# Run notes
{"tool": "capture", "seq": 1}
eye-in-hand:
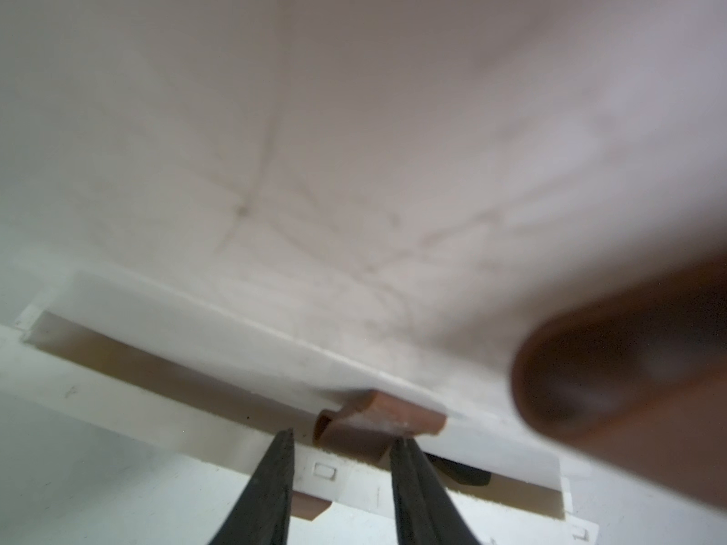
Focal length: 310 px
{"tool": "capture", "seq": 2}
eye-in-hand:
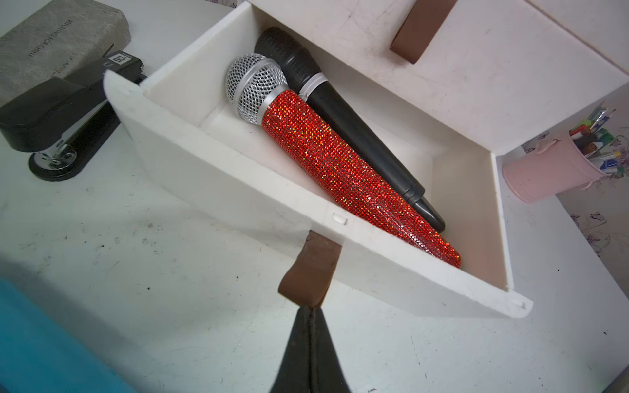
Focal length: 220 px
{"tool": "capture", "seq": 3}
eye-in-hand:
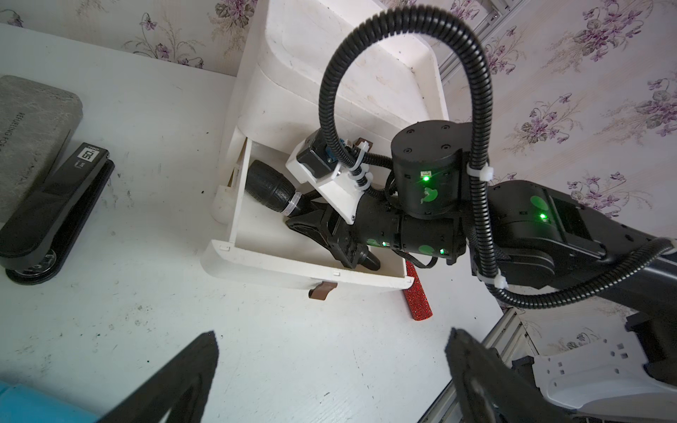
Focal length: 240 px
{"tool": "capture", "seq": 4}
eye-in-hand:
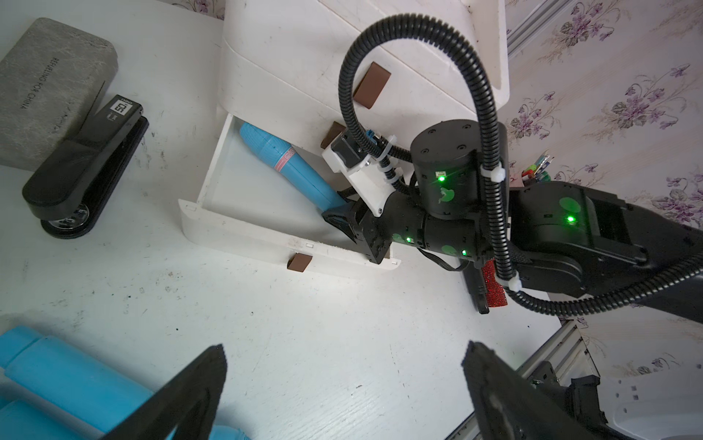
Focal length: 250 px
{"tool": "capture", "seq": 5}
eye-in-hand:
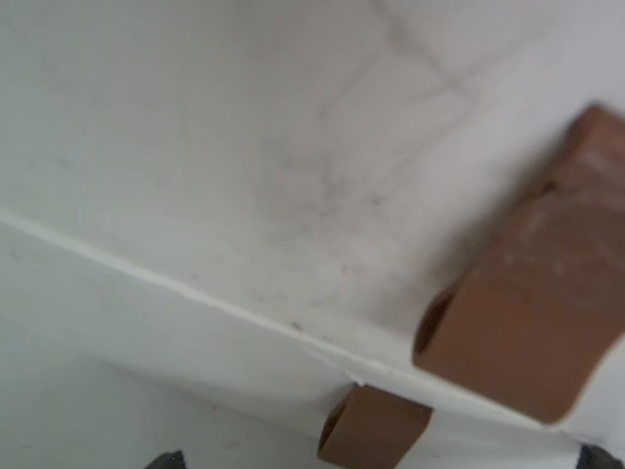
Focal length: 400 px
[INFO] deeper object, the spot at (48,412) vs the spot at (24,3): The spot at (48,412).
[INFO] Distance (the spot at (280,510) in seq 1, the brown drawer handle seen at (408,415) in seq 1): 38mm.
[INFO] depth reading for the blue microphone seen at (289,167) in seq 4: 320mm.
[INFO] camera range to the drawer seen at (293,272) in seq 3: 228mm.
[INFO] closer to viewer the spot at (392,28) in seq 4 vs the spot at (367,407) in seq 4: The spot at (392,28) in seq 4.
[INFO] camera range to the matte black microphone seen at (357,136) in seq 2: 190mm.
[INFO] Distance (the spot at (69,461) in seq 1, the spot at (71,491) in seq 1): 13mm.
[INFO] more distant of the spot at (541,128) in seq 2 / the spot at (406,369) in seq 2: The spot at (406,369) in seq 2.
